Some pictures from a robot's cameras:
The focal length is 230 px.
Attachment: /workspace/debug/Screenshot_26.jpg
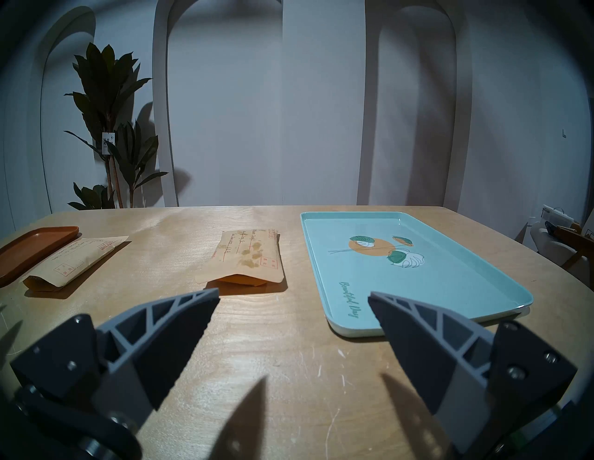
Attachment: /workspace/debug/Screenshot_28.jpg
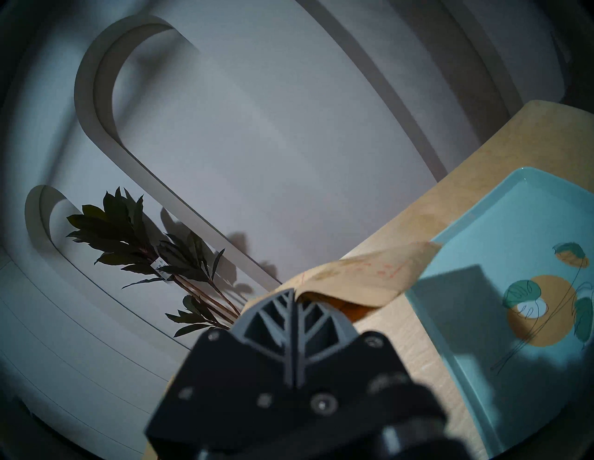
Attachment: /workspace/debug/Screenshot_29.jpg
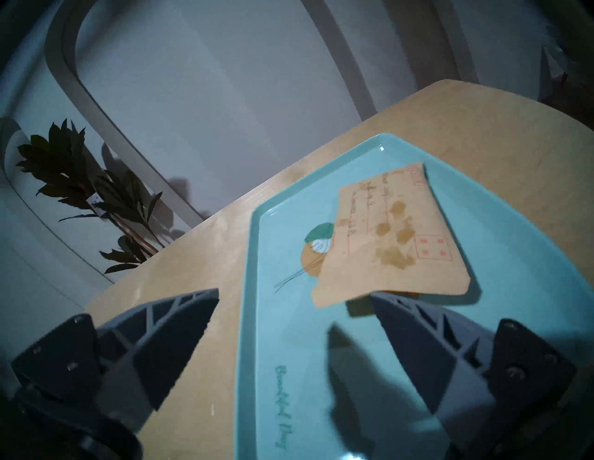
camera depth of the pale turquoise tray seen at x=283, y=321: 19.8 centimetres
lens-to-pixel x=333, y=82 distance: 113.3 centimetres
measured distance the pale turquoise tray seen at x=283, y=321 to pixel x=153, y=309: 14.0 centimetres
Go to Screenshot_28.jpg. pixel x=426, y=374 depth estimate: 20.3 centimetres
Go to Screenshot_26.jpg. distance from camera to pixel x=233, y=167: 159.0 centimetres
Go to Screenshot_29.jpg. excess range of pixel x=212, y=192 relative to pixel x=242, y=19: 69.2 centimetres
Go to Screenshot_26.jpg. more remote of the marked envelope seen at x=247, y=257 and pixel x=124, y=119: Pixel x=124, y=119
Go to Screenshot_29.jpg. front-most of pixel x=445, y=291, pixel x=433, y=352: Pixel x=433, y=352
